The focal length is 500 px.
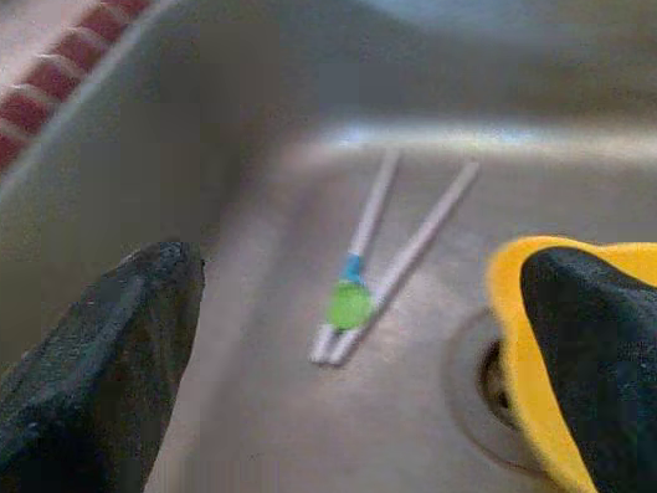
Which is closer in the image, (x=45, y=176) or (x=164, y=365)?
(x=164, y=365)

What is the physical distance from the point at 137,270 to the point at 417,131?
24.8 cm

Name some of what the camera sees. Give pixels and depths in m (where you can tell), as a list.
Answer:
- yellow bowl (528,360)
- green joint (349,306): 0.280 m

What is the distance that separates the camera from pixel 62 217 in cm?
21.5

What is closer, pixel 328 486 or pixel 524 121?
pixel 328 486

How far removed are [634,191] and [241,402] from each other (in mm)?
240

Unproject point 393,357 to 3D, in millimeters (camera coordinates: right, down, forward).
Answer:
(33, 57, 262)

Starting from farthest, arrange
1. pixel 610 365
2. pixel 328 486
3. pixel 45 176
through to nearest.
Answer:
pixel 328 486 > pixel 45 176 > pixel 610 365

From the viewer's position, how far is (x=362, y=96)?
0.972 ft

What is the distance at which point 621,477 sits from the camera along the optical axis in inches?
2.74

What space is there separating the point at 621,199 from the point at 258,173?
0.689 ft

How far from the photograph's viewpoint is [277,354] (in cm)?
27.7

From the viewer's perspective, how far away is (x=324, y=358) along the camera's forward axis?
26.9 cm

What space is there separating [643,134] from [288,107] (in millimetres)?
197

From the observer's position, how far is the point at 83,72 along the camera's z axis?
220 millimetres

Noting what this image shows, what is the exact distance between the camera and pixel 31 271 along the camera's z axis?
20.4 cm

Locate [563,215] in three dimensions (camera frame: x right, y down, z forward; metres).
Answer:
(0.129, -0.017, 0.276)

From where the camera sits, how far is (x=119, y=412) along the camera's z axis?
6.5 cm
